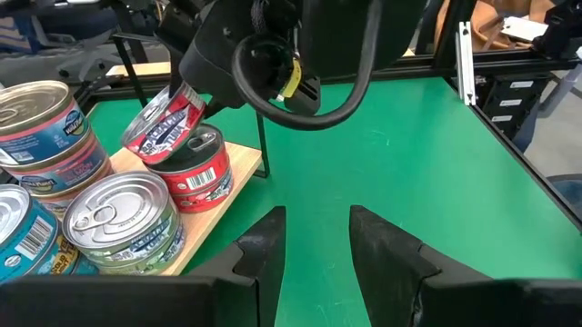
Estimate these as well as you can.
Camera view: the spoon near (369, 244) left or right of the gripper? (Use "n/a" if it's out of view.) n/a
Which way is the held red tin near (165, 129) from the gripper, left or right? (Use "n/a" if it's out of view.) Left.
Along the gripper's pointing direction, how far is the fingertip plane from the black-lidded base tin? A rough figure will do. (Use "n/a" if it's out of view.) 17 centimeters.
